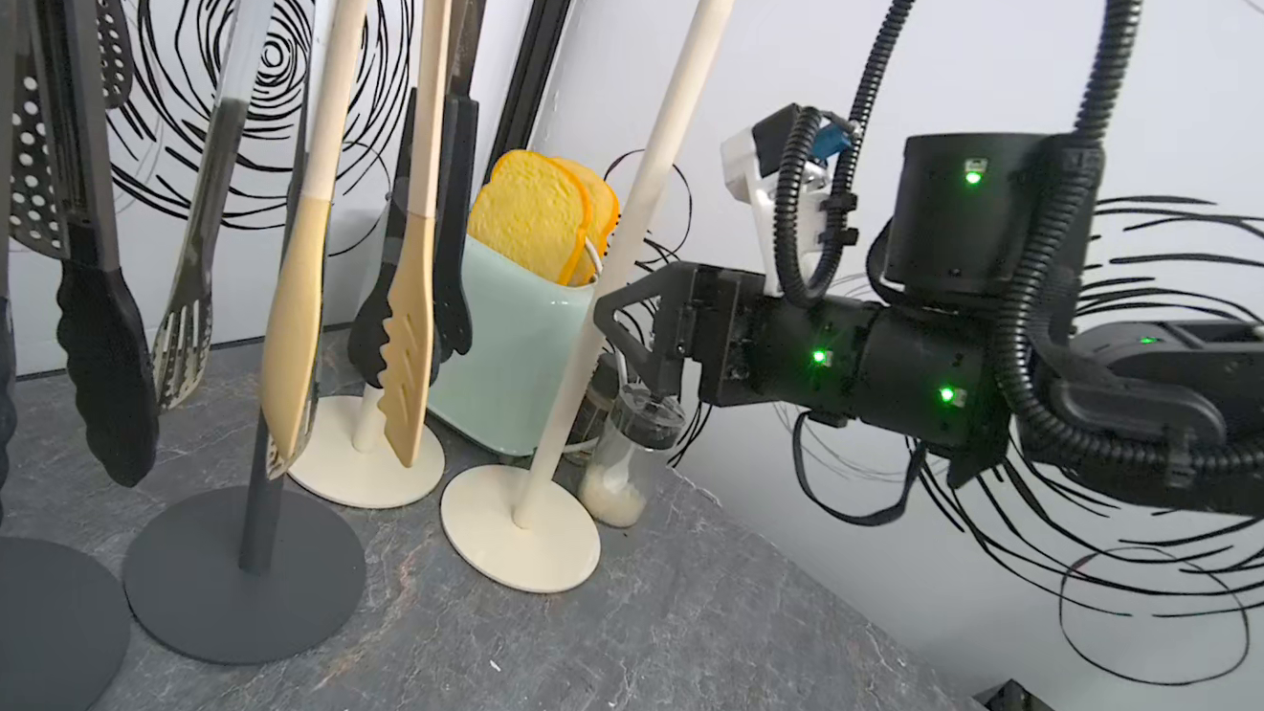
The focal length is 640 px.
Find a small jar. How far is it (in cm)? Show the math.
Location: (644, 427)
Edge pixels: (598, 442), (663, 471)
Size in pixels = √((663 − 598)² + (471 − 442)²) = 71 px
True size ≈ 6.2 cm
Distance from the camera = focal length × true size / size in pixels = 640 × 6.2 / 71 = 55.9 cm
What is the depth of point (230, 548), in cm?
41.8
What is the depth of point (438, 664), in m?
0.410
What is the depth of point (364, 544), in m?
0.466
